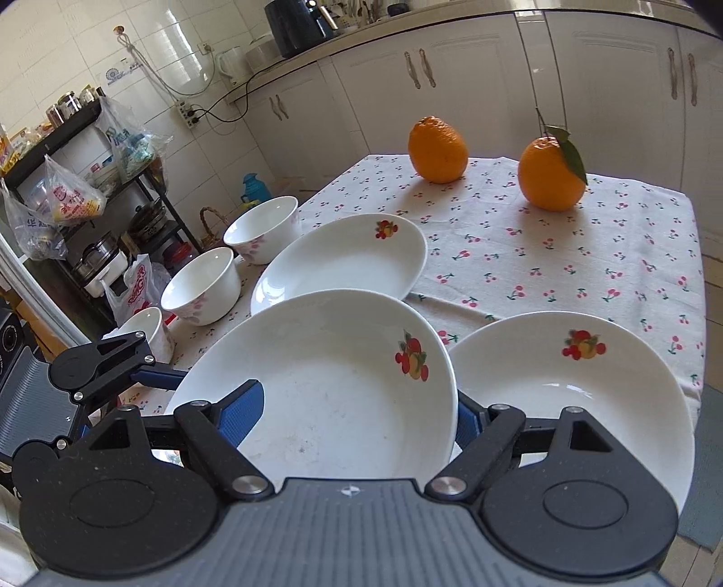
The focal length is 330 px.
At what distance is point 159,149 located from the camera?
1.092 meters

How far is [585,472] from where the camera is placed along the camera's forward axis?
50mm

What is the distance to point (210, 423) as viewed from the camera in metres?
0.081

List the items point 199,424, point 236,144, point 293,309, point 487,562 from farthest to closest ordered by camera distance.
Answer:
point 236,144, point 293,309, point 199,424, point 487,562

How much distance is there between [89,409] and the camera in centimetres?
16.6

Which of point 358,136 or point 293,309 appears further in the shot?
point 358,136

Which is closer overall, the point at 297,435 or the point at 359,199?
the point at 297,435

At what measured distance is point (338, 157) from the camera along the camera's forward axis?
1.473 m

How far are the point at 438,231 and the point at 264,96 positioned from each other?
154.9 cm

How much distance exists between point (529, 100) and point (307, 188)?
1.331 meters

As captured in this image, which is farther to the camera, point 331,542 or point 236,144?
point 236,144

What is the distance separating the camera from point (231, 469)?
0.196 feet

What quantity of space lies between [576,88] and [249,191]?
1566mm

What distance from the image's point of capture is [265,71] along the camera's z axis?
1.271 metres

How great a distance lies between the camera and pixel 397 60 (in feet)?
2.941

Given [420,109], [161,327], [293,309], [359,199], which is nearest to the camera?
[293,309]

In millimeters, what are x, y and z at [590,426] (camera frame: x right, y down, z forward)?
(65, 31, 70)

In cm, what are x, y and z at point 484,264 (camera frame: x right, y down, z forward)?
(12.5, -4.2, 29.4)

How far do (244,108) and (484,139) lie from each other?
4.387ft

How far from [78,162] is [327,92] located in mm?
1251

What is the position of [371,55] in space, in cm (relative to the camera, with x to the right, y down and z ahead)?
(7.5, -89.3, 93.7)

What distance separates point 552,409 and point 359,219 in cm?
27.4

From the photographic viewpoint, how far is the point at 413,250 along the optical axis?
30.5cm
